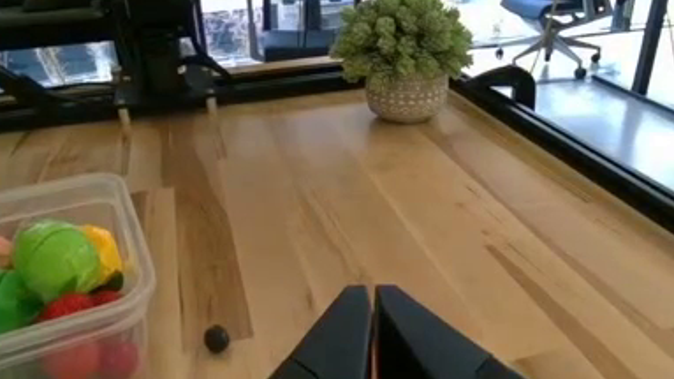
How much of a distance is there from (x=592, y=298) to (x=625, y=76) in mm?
3744

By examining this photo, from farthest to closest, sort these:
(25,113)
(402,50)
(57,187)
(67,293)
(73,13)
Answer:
(73,13) → (25,113) → (402,50) → (57,187) → (67,293)

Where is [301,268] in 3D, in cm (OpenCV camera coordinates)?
(-2.6, 5.8, 41.7)

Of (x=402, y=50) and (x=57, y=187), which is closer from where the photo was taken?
(x=57, y=187)

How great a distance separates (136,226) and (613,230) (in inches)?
14.11

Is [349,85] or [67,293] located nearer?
[67,293]

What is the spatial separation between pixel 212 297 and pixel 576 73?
3847 mm

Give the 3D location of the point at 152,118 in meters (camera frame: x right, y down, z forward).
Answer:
(-0.237, -0.090, 0.731)

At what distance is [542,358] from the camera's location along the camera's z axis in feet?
1.08

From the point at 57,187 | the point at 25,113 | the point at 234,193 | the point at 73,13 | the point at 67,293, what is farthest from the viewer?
the point at 73,13

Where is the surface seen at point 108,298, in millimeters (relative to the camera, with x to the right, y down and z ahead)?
(-137, 65, 336)

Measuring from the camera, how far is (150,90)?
727 millimetres

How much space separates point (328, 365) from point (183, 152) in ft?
1.92

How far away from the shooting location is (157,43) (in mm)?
704

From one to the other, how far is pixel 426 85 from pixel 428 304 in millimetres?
330

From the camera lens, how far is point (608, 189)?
517 millimetres

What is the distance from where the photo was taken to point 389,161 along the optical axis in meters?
0.59

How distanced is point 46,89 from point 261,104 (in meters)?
0.30

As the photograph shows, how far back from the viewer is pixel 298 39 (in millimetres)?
2940

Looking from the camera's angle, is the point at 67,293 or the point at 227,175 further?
the point at 227,175

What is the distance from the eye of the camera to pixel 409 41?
0.61 m

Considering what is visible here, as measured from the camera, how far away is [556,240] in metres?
0.44

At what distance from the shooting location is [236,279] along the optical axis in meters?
0.41
